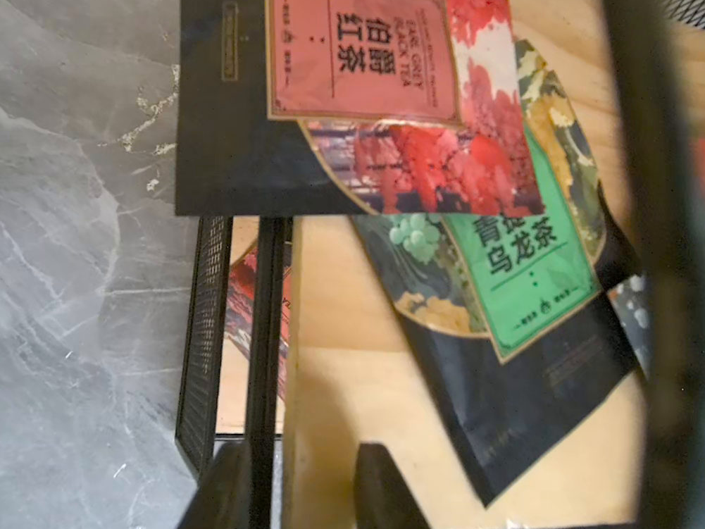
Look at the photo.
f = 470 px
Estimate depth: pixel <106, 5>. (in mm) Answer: 250
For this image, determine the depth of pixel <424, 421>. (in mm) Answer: 107
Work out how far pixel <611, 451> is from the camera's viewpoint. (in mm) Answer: 124
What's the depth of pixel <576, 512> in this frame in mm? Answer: 119
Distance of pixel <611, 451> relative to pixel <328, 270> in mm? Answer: 79
